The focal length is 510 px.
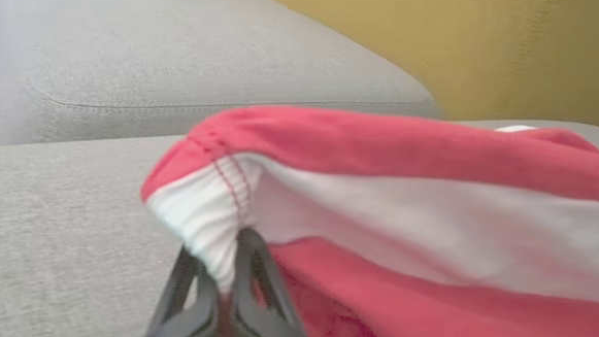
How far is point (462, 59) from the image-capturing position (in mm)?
770

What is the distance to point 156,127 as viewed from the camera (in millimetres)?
509

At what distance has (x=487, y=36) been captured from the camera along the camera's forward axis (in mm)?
741

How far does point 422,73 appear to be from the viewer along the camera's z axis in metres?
0.826

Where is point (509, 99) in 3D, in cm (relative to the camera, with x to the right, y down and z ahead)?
(28.4, -9.3, 74.5)

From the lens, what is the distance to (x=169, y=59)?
0.569 m

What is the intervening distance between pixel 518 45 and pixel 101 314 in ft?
2.242

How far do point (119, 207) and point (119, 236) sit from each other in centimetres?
2.6

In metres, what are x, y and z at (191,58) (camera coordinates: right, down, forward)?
(-0.126, -0.128, 0.582)

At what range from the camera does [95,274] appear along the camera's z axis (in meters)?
0.196

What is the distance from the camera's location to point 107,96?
1.617ft

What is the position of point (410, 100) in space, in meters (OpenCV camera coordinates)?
(0.149, -0.092, 0.727)

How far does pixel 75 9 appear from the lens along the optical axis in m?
0.674

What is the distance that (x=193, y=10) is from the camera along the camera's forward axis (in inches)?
29.16
